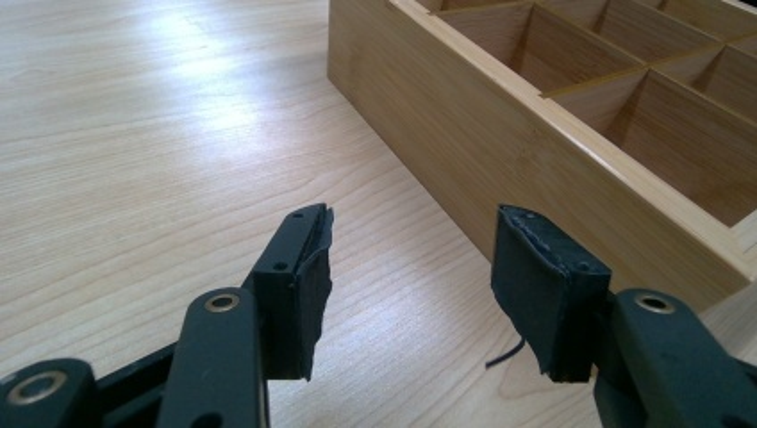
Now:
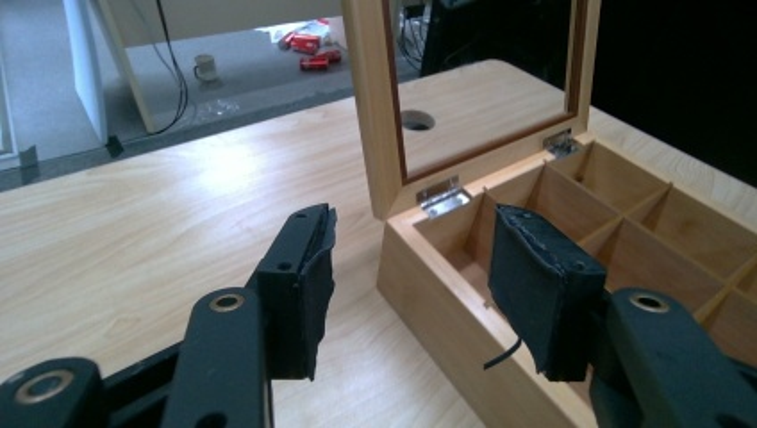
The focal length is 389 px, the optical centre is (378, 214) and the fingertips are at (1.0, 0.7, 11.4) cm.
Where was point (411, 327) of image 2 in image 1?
[358, 103]
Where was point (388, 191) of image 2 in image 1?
out of view
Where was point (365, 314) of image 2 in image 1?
[308, 93]
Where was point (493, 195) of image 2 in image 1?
out of view
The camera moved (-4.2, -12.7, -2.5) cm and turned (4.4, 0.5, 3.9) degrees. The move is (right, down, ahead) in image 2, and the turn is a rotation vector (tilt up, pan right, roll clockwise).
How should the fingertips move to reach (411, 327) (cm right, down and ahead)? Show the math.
Match in image 1: (358, 103)
Lens distortion: small
Corrected for the turn = (358, 103) rotated by (-4.4, -0.5, -3.9) degrees = (349, 136)
Parallax in y = 136 − 327 = -191 px
Pixels from centre = 136 − 214 = -78 px
Depth = (focal length × move down − pixels from centre × move ahead) ÷ parallax = (389 × (-12.7) − (-78) × (-2.5)) ÷ (-191) = (-4940.3 − 195) ÷ (-191) = -5135.3 ÷ (-191) = 26.9 cm
Right of the camera = (x − centre x) × depth ÷ focal length = (411 − 378) × 26.9 ÷ 389 = 2.3 cm
Down from the camera = (y − centre y) × depth ÷ focal length = (327 − 214) × 26.9 ÷ 389 = 7.8 cm
From the fingertips = (right, down, depth) − fingertips = (2.3, 7.8, 26.9) − (1.0, 0.7, 11.4) = (1.3, 7.1, 15.5) cm
Between the fingers? no
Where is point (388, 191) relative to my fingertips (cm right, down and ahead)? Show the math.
Match in image 1: out of view, so can't triangulate
Depth by eye ≈ 24.4 cm
Right of the camera = (x − centre x) × depth ÷ focal length = (388 − 378) × 24.4 ÷ 389 = 0.6 cm
Down from the camera = (y − centre y) × depth ÷ focal length = (191 − 214) × 24.4 ÷ 389 = -1.4 cm
From the fingertips = (right, down, depth) − fingertips = (0.6, -1.4, 24.4) − (1.0, 0.7, 11.4) = (-0.4, -2.1, 13.0) cm
Between the fingers? no
